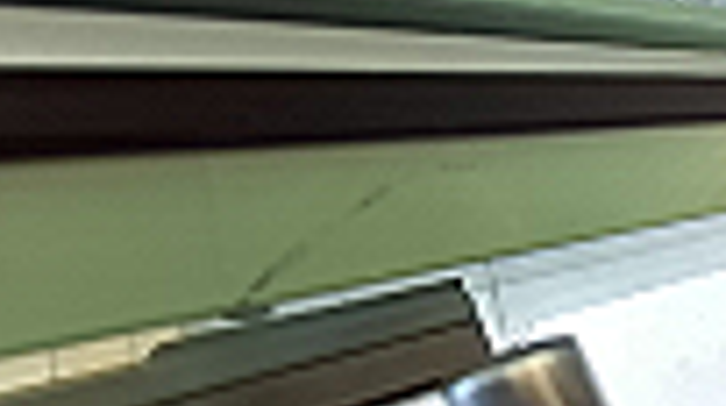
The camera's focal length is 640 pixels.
Based on this photo, what's the distance between the point at <217, 295> and the point at <295, 252>? In millimeters, please. Roughly is fine. Number only. 21
What depth would a depth sensor at the camera report for the point at <88, 195>? In millimeters, please. Roughly is fine. Number only. 148
Determine the distance from the dark bar near <352, 373> to the point at <437, 167>. In millimeters, please. Roughly is fine. Number only. 54
